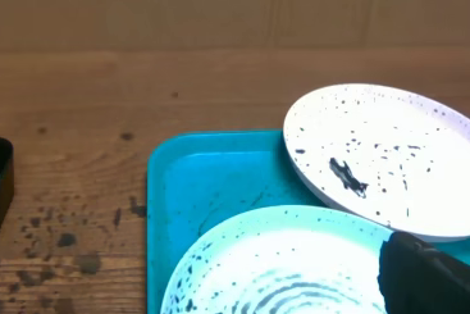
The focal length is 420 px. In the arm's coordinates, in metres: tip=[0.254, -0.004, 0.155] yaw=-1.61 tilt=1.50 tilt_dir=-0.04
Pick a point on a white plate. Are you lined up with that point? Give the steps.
White plate: pixel (438, 172)
Where the gripper would land if lowered straight down: below the image
Gap right in the image ≈ 0.224 m
Gap up in the image ≈ 0.212 m
Image right, in the arm's axes = (cos(yaw), sin(yaw)) = (cos(-1.61), sin(-1.61)) = (-0.039, -0.999)
Image up, in the arm's axes = (-sin(yaw), cos(yaw)) = (0.999, -0.039)
Move = gap right * image right + gap up * image up = 0.224 * (-0.039, -0.999) + 0.212 * (0.999, -0.039) = (0.203, -0.232) m
Target = tip + move = (0.254, -0.004) + (0.203, -0.232) = (0.457, -0.236) m
Distance to move = sqrt(0.203^2 + (-0.232)^2) = 0.308 m
Lined up (within 0.02 m)? 0.308 >= 0.02, so no
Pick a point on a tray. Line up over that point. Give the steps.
Tray: pixel (222, 174)
Where the gripper would land if lowered straight down: below the image
Gap right in the image ≈ 0.039 m
Gap up in the image ≈ 0.221 m
Image right, in the arm's axes = (cos(yaw), sin(yaw)) = (cos(-1.61), sin(-1.61)) = (-0.039, -0.999)
Image up, in the arm's axes = (-sin(yaw), cos(yaw)) = (0.999, -0.039)
Move = gap right * image right + gap up * image up = 0.039 * (-0.039, -0.999) + 0.221 * (0.999, -0.039) = (0.219, -0.048) m
Target = tip + move = (0.254, -0.004) + (0.219, -0.048) = (0.473, -0.052) m
Distance to move = sqrt(0.219^2 + (-0.048)^2) = 0.224 m
Already lined up (within 0.02 m)? 0.224 >= 0.02, so no
